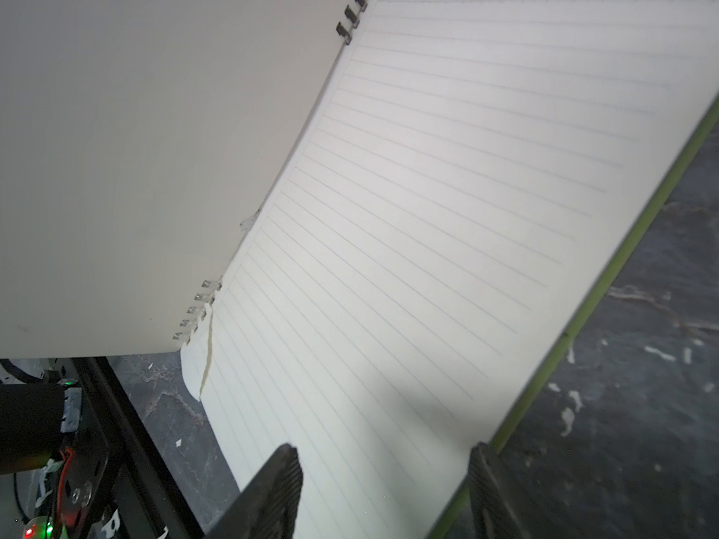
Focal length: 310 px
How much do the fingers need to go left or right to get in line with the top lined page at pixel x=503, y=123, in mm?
The left/right displacement of the top lined page at pixel x=503, y=123 relative to the tool tip is 45mm right.
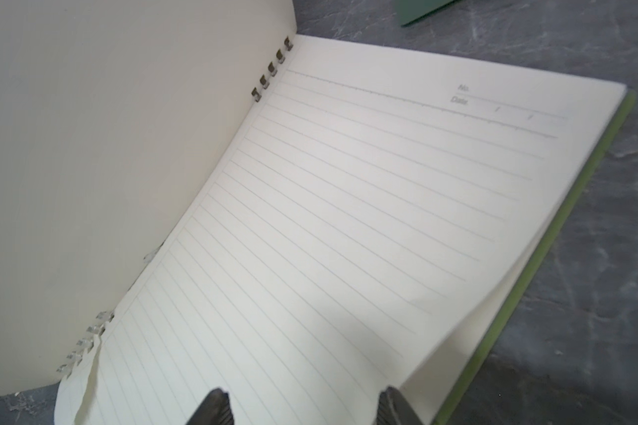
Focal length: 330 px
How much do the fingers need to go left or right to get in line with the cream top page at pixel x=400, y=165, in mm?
The left/right displacement of the cream top page at pixel x=400, y=165 relative to the tool tip is 42mm right.
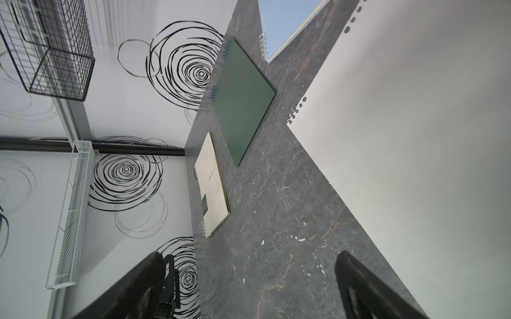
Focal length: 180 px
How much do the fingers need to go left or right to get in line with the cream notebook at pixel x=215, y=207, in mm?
The left/right displacement of the cream notebook at pixel x=215, y=207 relative to the tool tip is 103mm left.
